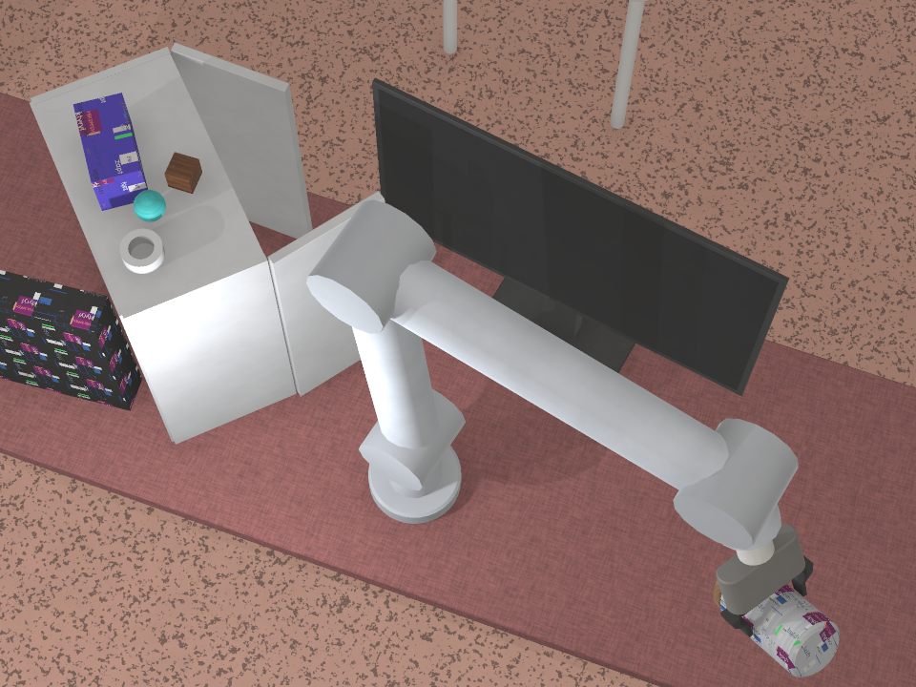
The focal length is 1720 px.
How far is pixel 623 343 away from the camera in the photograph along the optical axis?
2541 mm

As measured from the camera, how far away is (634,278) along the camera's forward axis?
225.5cm

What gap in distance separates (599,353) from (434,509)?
1.139 feet

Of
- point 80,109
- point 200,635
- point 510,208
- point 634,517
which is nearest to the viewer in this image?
point 80,109

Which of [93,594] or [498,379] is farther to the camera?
[93,594]

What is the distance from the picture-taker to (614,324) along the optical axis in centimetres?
240.6

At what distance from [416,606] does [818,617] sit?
46.00 inches

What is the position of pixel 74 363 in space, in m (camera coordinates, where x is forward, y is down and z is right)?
(2.381, 0.027, -0.529)

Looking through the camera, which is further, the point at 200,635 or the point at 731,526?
the point at 200,635

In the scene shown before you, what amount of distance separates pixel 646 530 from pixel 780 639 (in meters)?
0.44

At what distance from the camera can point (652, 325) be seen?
2.35 metres

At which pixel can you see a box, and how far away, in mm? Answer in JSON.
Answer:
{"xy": [111, 151], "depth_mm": 2107}

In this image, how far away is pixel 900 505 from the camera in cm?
245.0

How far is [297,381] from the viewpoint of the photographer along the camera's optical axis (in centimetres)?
246.4

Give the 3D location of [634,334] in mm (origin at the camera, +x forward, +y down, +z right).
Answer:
(2398, -13, 245)

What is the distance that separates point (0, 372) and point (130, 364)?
206 millimetres

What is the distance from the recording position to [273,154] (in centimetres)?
239.8

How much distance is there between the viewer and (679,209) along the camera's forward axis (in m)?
3.39
